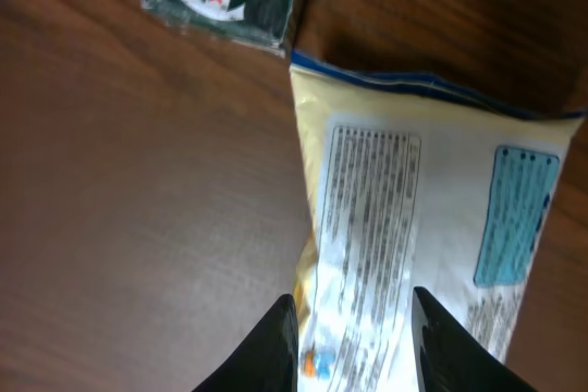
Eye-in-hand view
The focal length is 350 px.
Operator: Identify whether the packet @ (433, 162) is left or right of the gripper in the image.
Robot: right
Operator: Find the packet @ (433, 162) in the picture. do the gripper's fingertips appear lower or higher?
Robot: lower
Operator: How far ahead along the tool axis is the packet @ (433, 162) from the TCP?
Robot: ~6.1 cm
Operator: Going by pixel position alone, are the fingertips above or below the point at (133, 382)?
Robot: above
